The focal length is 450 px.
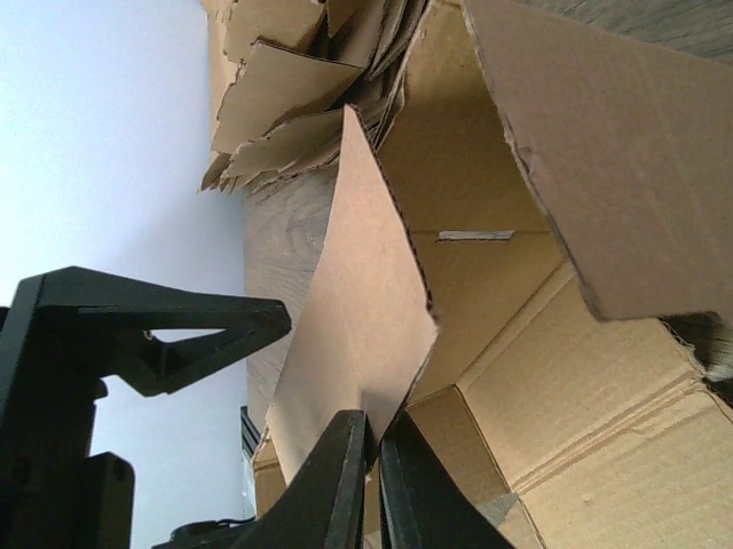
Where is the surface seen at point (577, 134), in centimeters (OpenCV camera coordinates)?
(3.6, -2.3, 7.4)

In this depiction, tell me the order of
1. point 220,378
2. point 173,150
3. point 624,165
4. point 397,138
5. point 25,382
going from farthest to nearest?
point 220,378, point 173,150, point 25,382, point 397,138, point 624,165

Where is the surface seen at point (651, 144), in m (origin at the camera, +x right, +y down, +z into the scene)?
(0.053, -0.024, 0.081)

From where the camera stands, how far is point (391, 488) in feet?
0.212

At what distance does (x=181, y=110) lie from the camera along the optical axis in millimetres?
664

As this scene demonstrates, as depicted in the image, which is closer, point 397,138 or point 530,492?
point 397,138

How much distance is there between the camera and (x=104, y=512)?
5.64 inches

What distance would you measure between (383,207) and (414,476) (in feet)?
0.152

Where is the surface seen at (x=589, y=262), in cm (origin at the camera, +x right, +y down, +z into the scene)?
(3.2, -0.2, 6.3)

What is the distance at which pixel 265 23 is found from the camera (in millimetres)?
287

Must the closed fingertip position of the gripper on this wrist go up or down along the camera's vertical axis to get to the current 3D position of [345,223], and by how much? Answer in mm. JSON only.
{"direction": "up", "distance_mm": 46}

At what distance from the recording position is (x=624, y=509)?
0.493ft

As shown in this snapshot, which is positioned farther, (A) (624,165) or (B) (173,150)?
(B) (173,150)

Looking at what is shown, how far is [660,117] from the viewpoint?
0.286 feet

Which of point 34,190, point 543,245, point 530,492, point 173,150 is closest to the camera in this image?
point 543,245

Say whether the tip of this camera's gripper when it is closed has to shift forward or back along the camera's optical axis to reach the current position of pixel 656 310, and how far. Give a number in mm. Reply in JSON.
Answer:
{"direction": "back", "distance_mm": 32}

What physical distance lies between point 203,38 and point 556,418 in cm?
72.2

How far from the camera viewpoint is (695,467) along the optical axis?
13.2 cm

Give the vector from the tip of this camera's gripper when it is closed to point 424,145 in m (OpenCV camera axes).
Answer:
(0.013, -0.066, 0.013)

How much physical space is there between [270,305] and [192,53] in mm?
652

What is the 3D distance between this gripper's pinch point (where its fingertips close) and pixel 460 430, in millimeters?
137

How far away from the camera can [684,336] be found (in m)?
0.135

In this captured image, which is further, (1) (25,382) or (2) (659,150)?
(1) (25,382)

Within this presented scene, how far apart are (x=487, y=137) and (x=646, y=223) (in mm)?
49

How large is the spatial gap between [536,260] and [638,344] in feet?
0.140

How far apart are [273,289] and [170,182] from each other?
0.894 feet

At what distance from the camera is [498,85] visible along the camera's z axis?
7.3 centimetres
